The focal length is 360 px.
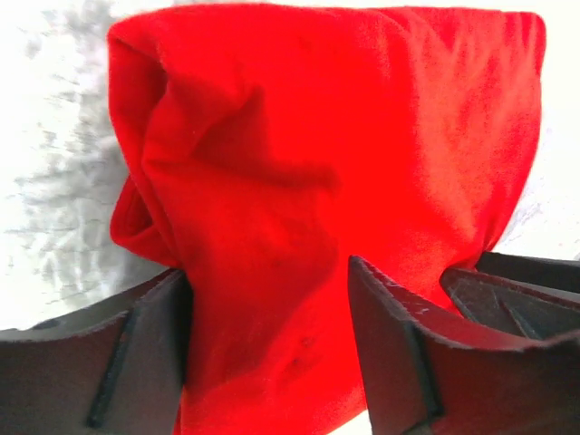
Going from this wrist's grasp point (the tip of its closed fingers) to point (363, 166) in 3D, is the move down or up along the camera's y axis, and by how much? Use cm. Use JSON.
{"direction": "up", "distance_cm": 4.1}

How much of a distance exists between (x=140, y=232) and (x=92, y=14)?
6.9cm

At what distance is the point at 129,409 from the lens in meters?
0.083

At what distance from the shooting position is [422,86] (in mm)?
158

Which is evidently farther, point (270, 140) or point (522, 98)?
point (522, 98)

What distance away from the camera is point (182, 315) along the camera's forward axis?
12.0 cm

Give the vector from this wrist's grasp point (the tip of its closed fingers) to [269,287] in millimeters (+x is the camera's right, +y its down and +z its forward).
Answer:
(-1, 8, -16)

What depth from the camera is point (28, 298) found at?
0.401 feet

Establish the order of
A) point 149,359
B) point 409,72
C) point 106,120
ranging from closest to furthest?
1. point 149,359
2. point 106,120
3. point 409,72

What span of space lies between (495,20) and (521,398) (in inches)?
8.17

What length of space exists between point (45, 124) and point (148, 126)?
3.3cm

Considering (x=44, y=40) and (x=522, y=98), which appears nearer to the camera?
(x=44, y=40)

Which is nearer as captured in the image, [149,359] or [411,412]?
[411,412]

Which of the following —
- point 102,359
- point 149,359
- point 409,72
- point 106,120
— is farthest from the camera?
point 409,72

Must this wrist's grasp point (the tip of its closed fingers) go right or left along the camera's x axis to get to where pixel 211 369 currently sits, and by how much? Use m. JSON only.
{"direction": "left", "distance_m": 0.022}

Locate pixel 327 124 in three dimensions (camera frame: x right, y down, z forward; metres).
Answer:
(0.015, -0.037, 0.137)

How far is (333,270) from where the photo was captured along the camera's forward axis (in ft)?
0.490

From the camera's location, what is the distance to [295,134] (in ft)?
0.420

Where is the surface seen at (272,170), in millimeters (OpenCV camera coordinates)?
(-6, -18, 127)

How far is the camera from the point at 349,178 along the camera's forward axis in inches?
5.89

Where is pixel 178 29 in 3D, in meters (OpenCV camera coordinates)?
(-0.032, -0.055, 0.102)

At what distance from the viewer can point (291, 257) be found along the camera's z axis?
13.6 cm

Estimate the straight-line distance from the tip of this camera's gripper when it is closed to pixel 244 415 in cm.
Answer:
6.8

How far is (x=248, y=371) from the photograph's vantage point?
5.47 inches

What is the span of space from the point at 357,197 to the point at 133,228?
0.091 m

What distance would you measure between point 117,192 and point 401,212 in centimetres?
12.5

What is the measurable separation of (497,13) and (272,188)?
162 mm
